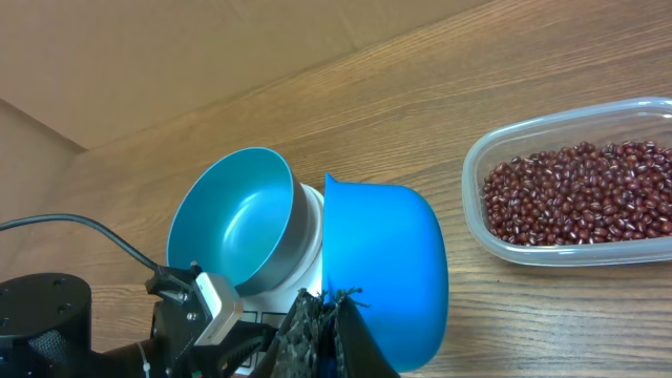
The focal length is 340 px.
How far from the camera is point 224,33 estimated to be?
56.0 cm

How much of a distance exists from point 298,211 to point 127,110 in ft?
2.071

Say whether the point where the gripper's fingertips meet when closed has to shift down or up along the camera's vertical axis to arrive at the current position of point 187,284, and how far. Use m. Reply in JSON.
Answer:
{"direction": "down", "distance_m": 0.038}

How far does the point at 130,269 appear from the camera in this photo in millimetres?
561

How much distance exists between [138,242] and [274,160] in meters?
0.372

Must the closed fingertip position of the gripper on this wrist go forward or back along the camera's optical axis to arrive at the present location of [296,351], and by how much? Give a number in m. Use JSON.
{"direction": "back", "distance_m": 0.033}

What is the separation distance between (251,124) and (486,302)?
1.521 feet

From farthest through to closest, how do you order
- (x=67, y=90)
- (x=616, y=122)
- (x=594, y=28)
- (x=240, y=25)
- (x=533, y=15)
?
1. (x=67, y=90)
2. (x=240, y=25)
3. (x=533, y=15)
4. (x=594, y=28)
5. (x=616, y=122)

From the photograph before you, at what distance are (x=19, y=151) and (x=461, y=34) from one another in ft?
3.385

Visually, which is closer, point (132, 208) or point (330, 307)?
point (330, 307)

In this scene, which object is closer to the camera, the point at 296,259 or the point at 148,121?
the point at 296,259

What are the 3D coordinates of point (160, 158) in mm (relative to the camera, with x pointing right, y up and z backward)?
(-359, 61, -704)

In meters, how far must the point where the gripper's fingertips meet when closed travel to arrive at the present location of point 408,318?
0.023

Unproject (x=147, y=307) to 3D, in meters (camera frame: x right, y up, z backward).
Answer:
(-0.271, -0.175, -0.495)

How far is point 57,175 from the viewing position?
90.6 centimetres

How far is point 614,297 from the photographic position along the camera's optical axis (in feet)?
0.828

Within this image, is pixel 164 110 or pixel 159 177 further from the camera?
pixel 164 110

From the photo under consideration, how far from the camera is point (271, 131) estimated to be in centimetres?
56.1

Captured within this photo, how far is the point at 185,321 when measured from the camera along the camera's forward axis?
25.1cm

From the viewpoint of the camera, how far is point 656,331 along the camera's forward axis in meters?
0.234

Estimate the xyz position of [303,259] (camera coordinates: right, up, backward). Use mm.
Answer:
(-30, -75, -354)

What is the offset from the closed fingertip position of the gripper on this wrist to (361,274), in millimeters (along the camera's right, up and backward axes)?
(9, 9, -7)

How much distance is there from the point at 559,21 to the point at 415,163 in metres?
0.241

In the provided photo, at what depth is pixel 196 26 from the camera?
555 millimetres

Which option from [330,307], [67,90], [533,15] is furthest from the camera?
[67,90]

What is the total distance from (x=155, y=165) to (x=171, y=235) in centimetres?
37.8

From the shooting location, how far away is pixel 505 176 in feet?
0.963
